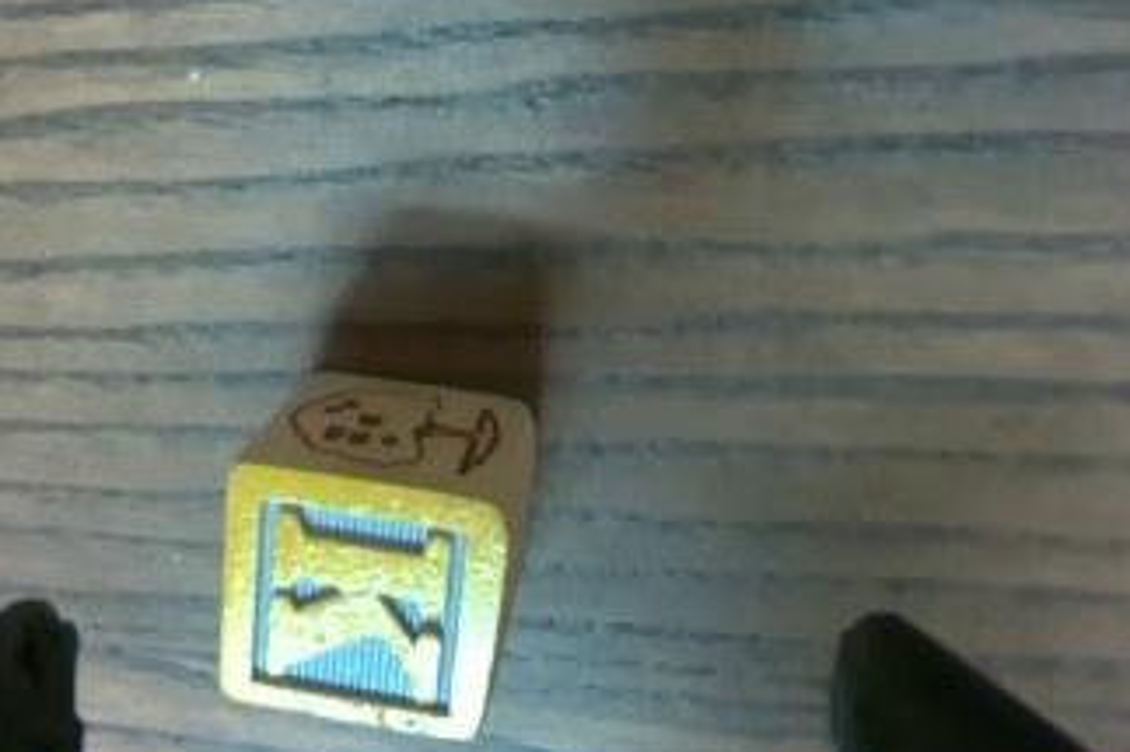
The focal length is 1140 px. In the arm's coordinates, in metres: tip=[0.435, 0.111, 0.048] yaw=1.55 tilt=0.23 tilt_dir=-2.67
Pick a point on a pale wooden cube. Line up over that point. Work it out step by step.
Pale wooden cube: at (379, 480)
Where the gripper would land: (508, 535)
Error right in the picture ~ -0.013 m
Error up in the picture ~ 0.005 m
Picture right, in the arm's axes = (cos(yaw), sin(yaw)) = (cos(1.55), sin(1.55)) = (0.021, 1.000)
Picture up, in the arm's axes = (-sin(yaw), cos(yaw)) = (-1.000, 0.021)
Move = error right * picture right + error up * picture up = -0.013 * (0.021, 1.000) + 0.005 * (-1.000, 0.021) = (-0.005, -0.013) m
New position = tip + move = (0.435, 0.111) + (-0.005, -0.013) = (0.430, 0.098) m
Distance to move = sqrt((-0.005)**2 + (-0.013)**2) = 0.014 m
Lined up to begin with (within 0.02 m)? 0.014 < 0.02, so yes
